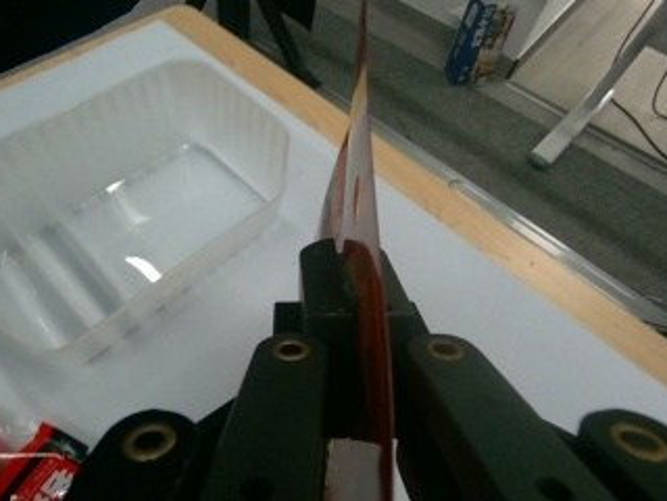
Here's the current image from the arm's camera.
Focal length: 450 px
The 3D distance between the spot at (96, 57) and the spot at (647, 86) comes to 192 centimetres.
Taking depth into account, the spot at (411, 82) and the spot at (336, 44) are 33 centimetres apart.
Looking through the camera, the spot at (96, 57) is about 49 centimetres away.
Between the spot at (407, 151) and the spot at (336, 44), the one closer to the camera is the spot at (407, 151).
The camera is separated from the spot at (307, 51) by 165 centimetres.
